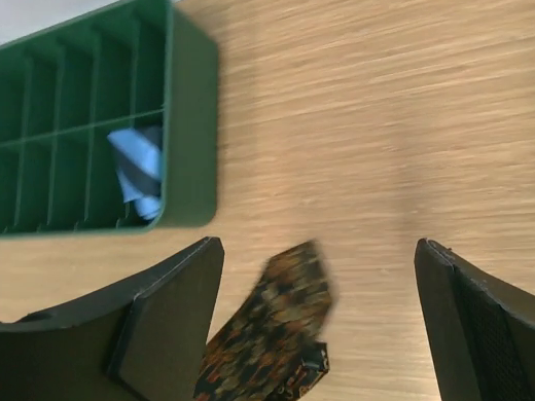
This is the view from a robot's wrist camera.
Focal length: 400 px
Q: Tell me the along-axis distance from the gripper's tips to the cloth located at 253,355.
a) 2 in
b) 3 in
A: a
Q: Is the cloth located at 253,355 on the left or right of the gripper as seen in the photo?
a) right
b) left
A: b
